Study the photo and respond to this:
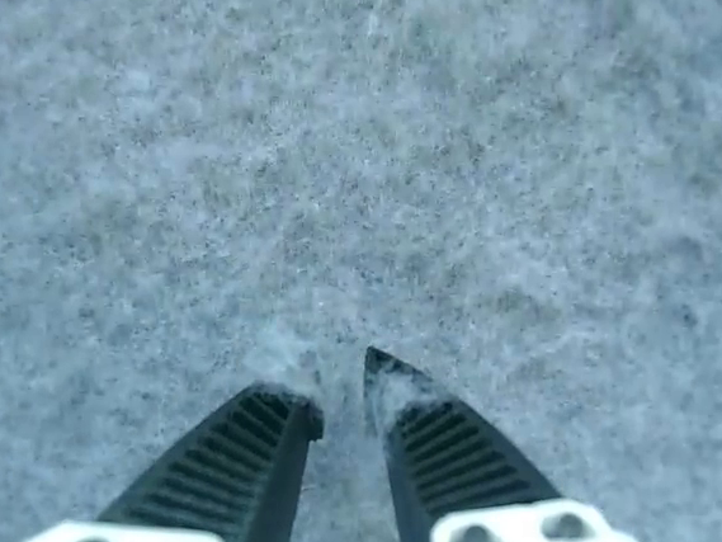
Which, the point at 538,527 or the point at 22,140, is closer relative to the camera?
the point at 538,527

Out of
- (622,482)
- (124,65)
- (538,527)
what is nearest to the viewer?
(538,527)

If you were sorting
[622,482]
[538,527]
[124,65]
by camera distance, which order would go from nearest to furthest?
1. [538,527]
2. [622,482]
3. [124,65]

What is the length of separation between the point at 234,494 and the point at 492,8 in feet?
0.402

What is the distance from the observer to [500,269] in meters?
0.134

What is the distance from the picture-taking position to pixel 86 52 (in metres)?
0.149

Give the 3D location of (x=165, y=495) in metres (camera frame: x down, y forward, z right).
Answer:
(0.034, 0.087, -0.030)

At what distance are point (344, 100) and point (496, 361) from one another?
7.2 cm

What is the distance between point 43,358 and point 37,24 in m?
0.087

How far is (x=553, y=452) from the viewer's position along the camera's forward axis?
0.129 meters

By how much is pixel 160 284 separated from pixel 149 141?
37 mm

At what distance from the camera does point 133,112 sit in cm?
14.6

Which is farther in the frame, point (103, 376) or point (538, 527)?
point (103, 376)

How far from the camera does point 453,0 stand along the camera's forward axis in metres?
0.142

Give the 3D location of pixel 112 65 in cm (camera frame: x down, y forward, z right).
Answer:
(-5.3, 14.8, -6.4)

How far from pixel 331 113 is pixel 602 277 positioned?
0.075 meters

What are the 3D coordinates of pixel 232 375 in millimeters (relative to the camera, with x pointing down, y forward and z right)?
(25, 137, -31)

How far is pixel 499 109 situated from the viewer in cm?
13.8

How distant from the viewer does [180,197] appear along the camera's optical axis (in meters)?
0.143

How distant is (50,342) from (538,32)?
0.462 ft

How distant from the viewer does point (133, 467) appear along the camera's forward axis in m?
0.137

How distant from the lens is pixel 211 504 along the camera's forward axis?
8.6 centimetres

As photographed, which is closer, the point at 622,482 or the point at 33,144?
the point at 622,482
